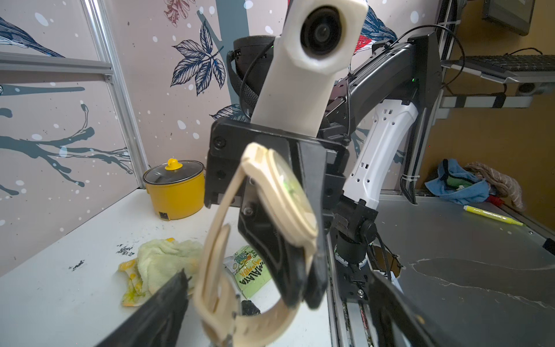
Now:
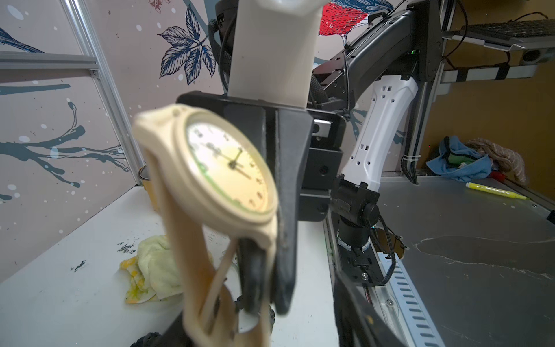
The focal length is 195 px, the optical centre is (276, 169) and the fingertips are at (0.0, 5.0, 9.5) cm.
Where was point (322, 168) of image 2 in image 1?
[328, 190]
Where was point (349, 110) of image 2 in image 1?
[349, 135]
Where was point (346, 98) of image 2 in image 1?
[347, 124]
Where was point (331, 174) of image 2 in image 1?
[335, 195]
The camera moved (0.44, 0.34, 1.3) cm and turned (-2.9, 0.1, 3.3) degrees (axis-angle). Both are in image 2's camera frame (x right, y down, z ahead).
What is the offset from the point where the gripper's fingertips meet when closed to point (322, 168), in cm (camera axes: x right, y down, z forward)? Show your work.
Same point in image 1: (328, 190)
Lens distortion: small
With the camera's turn undone = (328, 190) rotated by (2.9, -0.1, -3.3) degrees = (328, 177)
Parallax in y = 177 - 168 = 9 px, too small to triangulate
Estimated depth ≈ 13.3 cm
Right of the camera = (x - centre x) · depth / focal length = (322 - 276) · 13.3 / 195 = 3.1 cm
Down from the camera = (y - centre y) · depth / focal length = (168 - 169) · 13.3 / 195 = -0.1 cm
From the fingertips = (right, down, depth) - fingertips = (3.1, -0.1, 13.3) - (0.0, 5.0, 9.5) = (3.1, -5.1, 3.8) cm
Is that point where the fingertips would close? no
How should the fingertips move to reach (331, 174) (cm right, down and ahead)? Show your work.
Same point in image 1: (335, 195)
Lens distortion: small
With the camera's turn undone = (335, 195) rotated by (2.9, -0.1, -3.3) degrees = (335, 182)
Parallax in y = 182 - 174 = 8 px, too small to triangulate
Estimated depth ≈ 13.3 cm
Right of the camera = (x - centre x) · depth / focal length = (331 - 276) · 13.3 / 195 = 3.8 cm
Down from the camera = (y - centre y) · depth / focal length = (174 - 169) · 13.3 / 195 = 0.3 cm
From the fingertips = (right, down, depth) - fingertips = (3.8, 0.3, 13.3) - (0.0, 5.0, 9.5) = (3.8, -4.7, 3.8) cm
Is that point where the fingertips would close? no
